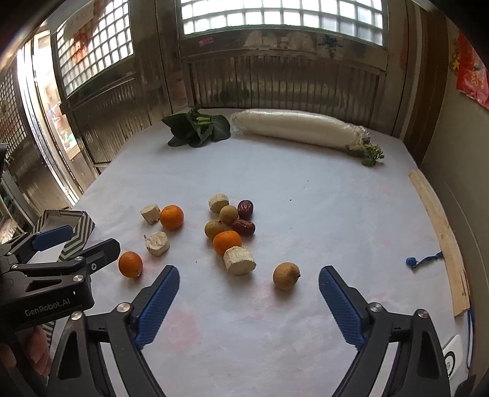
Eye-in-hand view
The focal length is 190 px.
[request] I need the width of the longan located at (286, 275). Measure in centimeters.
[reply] 2.5 centimeters
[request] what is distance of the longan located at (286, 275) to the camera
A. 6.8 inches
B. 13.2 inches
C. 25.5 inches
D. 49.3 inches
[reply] A
